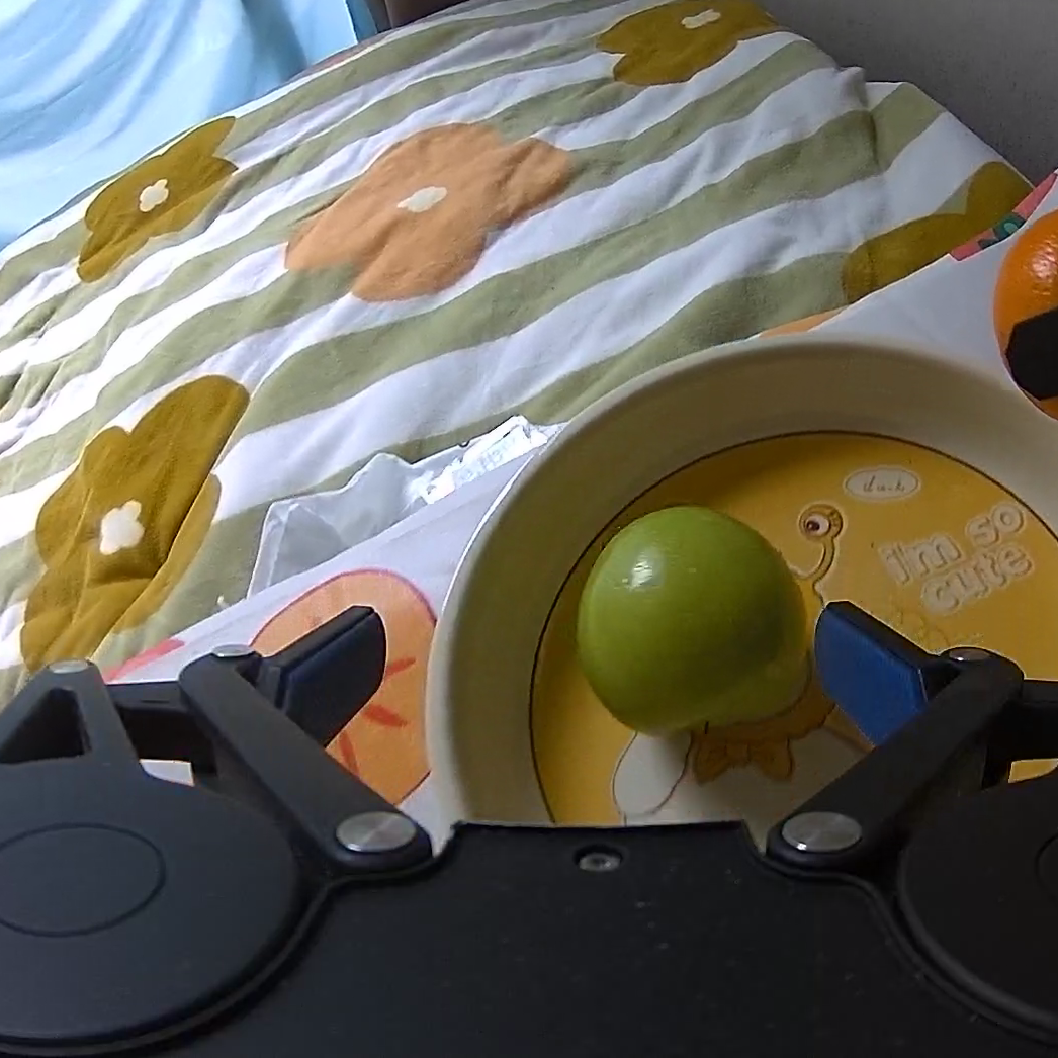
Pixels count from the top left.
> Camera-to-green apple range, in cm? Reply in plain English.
Close to 15.3 centimetres.
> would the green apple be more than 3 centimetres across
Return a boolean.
true
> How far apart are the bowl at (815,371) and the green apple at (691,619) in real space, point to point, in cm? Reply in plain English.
It comes to 10.4 centimetres.
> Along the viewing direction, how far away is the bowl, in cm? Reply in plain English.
It's about 22.5 centimetres away.
